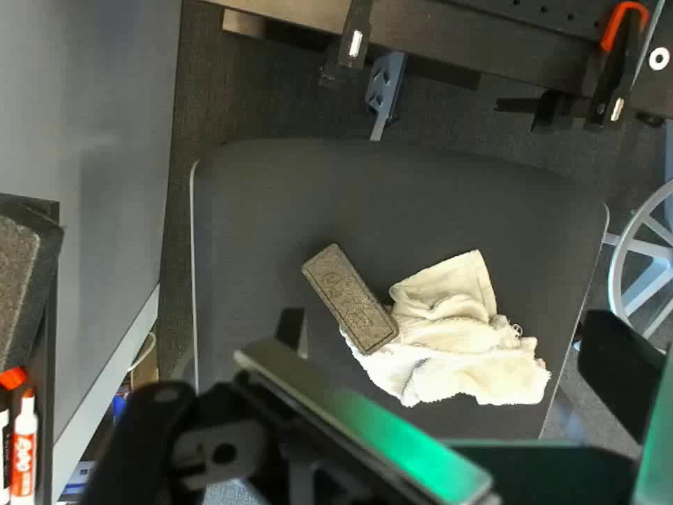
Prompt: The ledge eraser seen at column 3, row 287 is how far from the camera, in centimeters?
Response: 37.7cm

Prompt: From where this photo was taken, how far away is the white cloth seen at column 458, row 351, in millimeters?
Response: 625mm

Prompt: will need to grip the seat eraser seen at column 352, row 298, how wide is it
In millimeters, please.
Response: 52mm

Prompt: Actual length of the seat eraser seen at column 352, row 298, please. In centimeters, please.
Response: 13.3cm

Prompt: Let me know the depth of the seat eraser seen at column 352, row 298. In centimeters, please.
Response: 59.2cm

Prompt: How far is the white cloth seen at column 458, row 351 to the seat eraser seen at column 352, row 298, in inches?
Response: 5.9in

